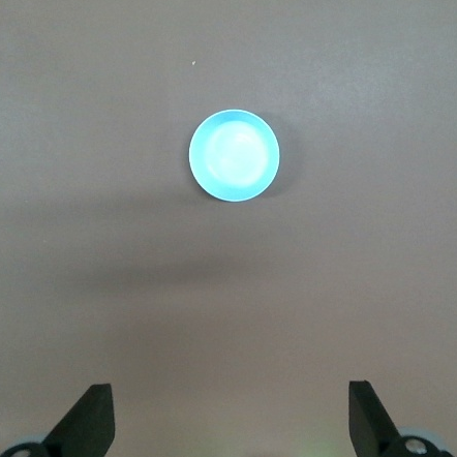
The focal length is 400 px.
> The blue bowl at (233, 150): how wide? A rough figure will do. Say it as you would aloud.
Twelve centimetres.
> Tell me the distance between the camera and the blue bowl at (233, 150). A rough figure will do. Say it as you would aloud.
Fifty-six centimetres.
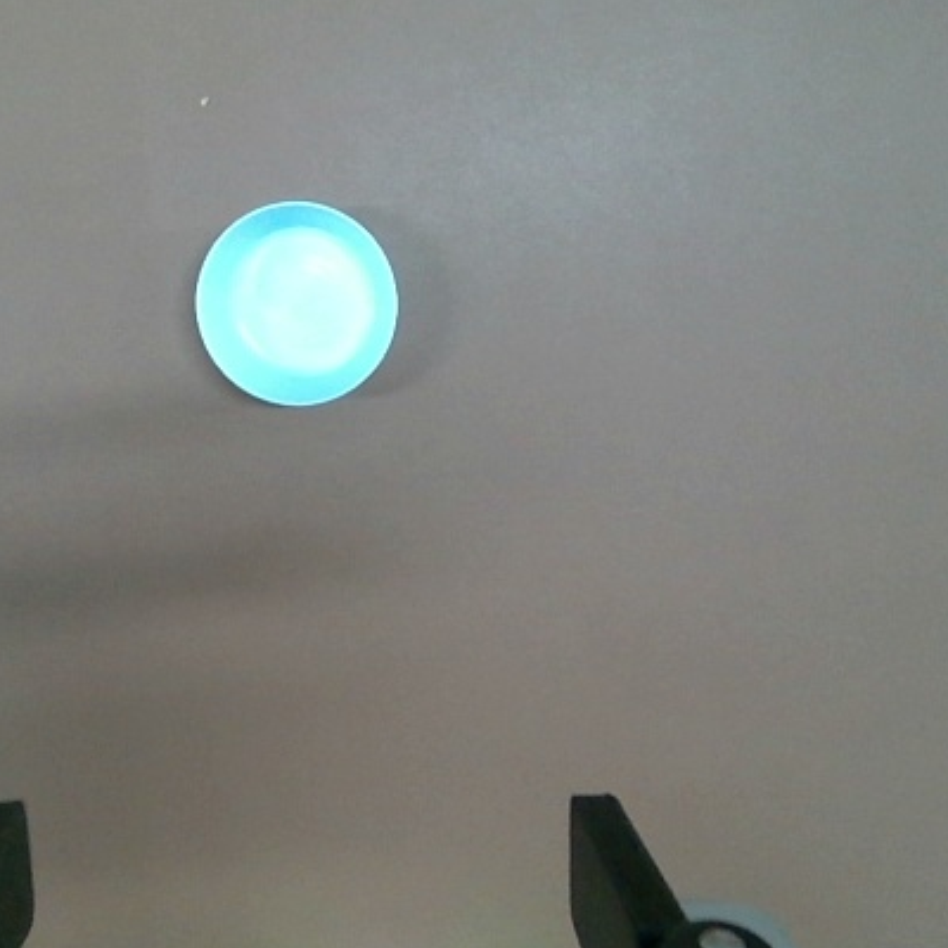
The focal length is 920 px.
> Tell me the distance between the camera and the blue bowl at (295, 283). A rough figure will do. Say it as you would aloud.
Fifty-eight centimetres.
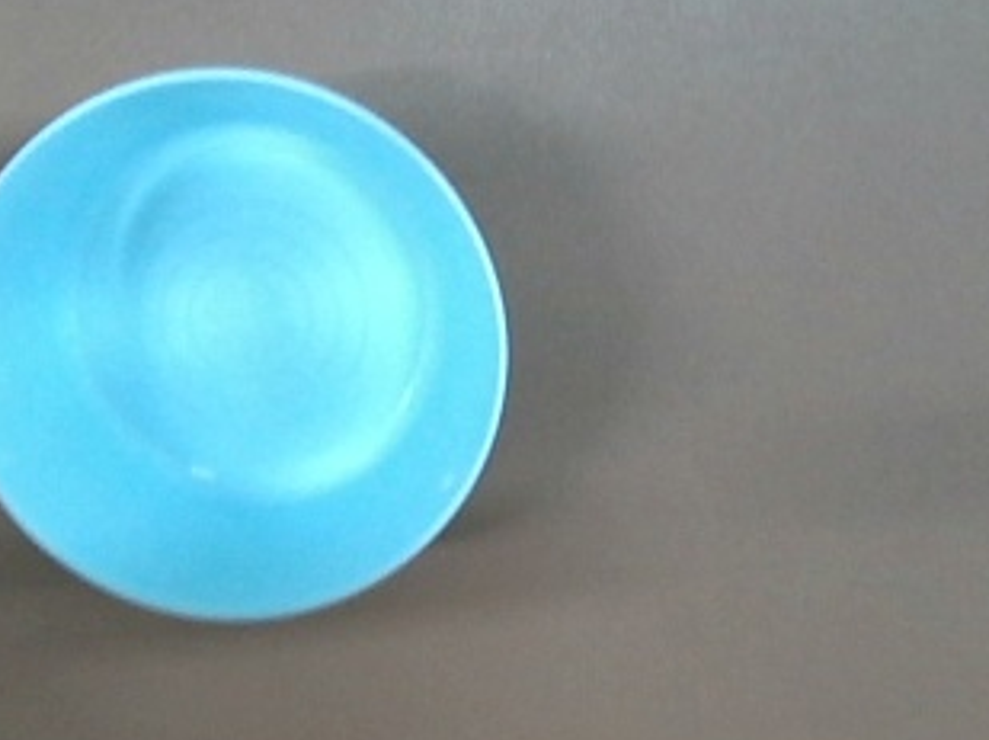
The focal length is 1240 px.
> Tell me the distance between the camera and the blue bowl. A rough figure will do. Say it as you would aloud.
Thirty-one centimetres.
